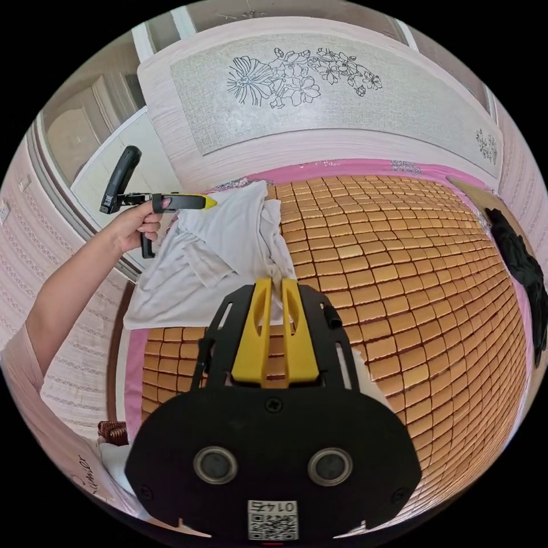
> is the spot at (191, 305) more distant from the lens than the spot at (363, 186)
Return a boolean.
False
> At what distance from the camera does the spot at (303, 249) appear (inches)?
9.2in
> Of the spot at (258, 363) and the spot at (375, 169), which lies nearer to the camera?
The spot at (258, 363)
